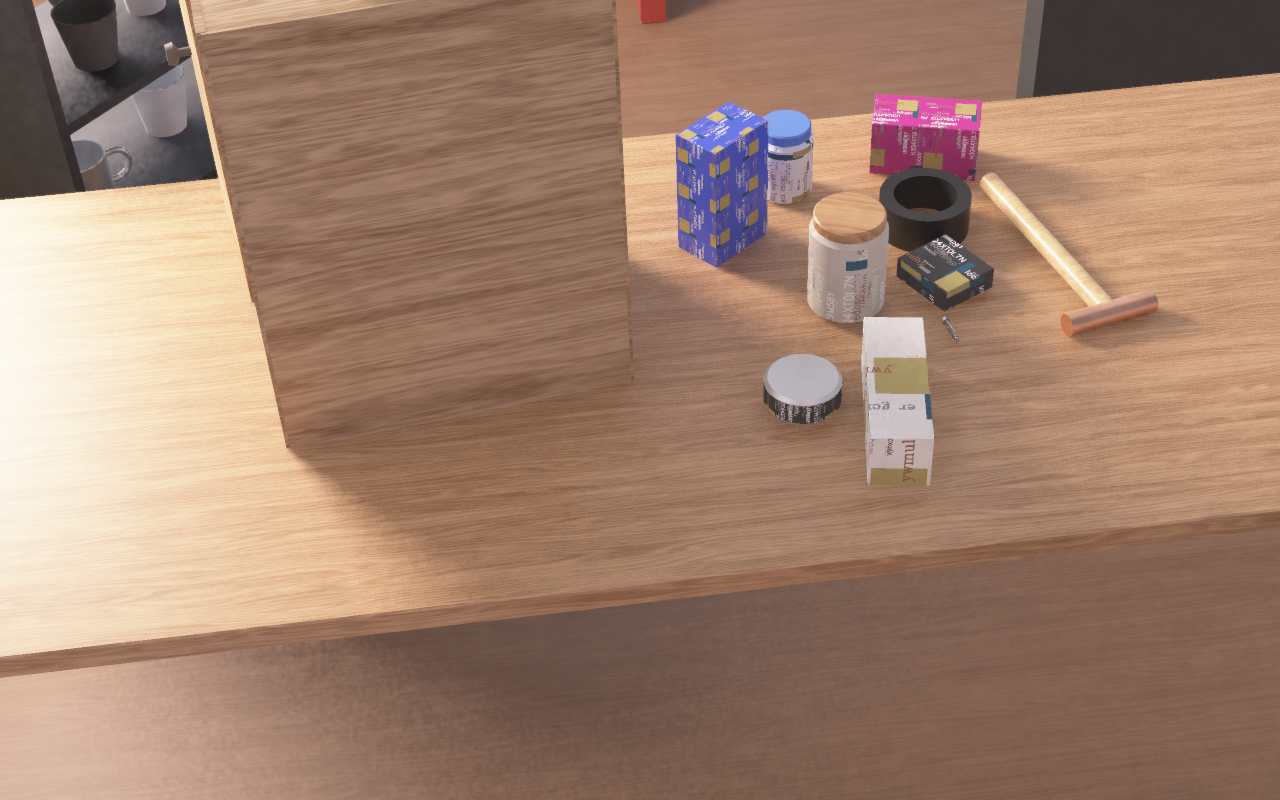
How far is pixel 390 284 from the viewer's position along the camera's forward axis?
1920 mm

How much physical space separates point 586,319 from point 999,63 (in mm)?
2347

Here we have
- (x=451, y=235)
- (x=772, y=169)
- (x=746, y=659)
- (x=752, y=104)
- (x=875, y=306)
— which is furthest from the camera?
(x=752, y=104)

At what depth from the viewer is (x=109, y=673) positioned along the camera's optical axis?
2.898m

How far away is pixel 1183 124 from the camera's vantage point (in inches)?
95.62

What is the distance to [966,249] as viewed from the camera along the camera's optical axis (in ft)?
7.222

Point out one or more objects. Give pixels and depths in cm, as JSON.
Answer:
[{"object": "hammer", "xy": [1069, 269], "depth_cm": 217.6}, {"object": "jar", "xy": [789, 156], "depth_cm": 227.5}]

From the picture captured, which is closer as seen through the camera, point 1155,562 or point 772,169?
point 772,169

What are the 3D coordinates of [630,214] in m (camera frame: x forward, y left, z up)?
(2.324, 0.012, 0.229)

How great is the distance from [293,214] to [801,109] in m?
2.311

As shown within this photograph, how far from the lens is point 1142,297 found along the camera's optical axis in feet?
6.982

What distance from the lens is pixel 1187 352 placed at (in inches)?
82.46

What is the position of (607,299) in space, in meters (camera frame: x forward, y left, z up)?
(2.006, 0.035, 0.107)

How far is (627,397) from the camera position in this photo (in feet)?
6.794

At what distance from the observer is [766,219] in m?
2.269

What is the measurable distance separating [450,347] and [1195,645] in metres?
1.427

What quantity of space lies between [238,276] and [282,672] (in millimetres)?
849

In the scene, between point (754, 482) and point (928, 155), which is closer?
point (754, 482)
